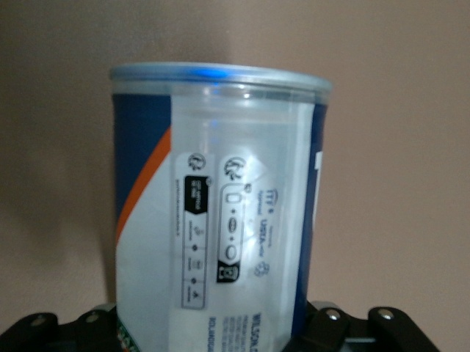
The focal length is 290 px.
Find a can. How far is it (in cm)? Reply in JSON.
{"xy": [217, 142], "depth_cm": 7.8}
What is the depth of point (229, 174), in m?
0.080
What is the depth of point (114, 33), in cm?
15.9
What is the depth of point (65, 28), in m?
0.152
